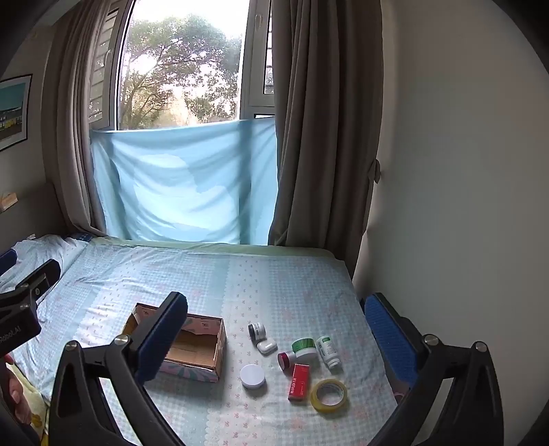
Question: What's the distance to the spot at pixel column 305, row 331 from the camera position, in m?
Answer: 0.650 m

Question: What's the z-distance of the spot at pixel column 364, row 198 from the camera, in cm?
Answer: 92.7 cm

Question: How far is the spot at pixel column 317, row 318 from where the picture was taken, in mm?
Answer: 698 mm

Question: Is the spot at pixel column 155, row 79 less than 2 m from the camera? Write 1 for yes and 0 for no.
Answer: 1

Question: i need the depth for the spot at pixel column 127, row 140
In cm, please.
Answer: 97.1 cm

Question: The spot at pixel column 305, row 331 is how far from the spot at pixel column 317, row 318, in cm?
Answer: 7.5 cm

